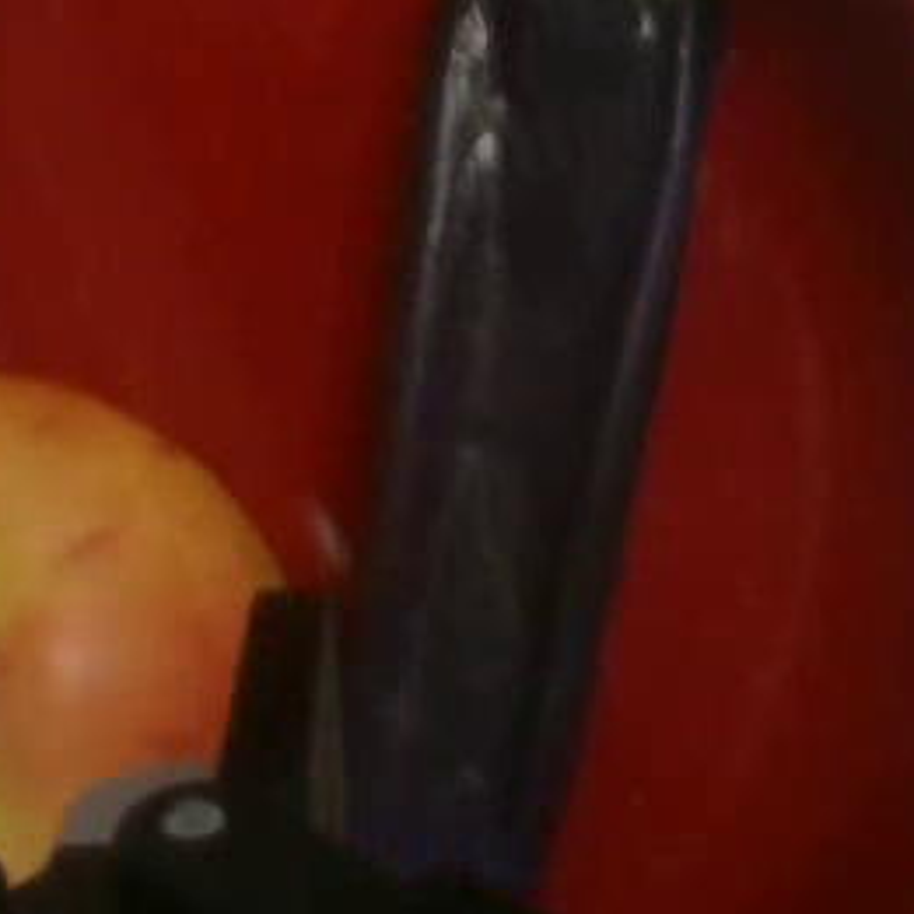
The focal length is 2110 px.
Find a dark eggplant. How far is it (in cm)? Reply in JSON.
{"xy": [583, 29], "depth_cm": 27.3}
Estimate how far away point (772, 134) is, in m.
0.295
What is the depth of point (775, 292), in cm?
29.4
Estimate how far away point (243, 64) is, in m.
0.310
